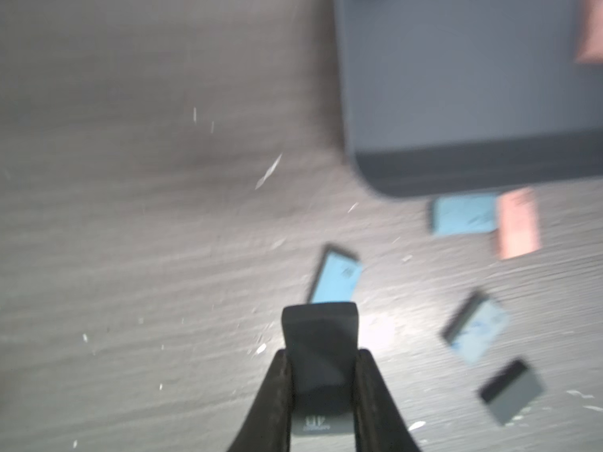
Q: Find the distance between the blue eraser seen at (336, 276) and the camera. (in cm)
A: 18 centimeters
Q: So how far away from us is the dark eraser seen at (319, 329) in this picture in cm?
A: 8 centimeters
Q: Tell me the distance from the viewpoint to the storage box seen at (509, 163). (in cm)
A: 18 centimeters
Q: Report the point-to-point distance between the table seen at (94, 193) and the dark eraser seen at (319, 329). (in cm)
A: 17 centimeters
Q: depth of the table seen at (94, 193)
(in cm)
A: 18 centimeters
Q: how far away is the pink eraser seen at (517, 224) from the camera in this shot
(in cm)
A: 18 centimeters
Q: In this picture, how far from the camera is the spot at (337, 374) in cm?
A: 8 centimeters
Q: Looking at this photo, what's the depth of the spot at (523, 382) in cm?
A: 20 centimeters
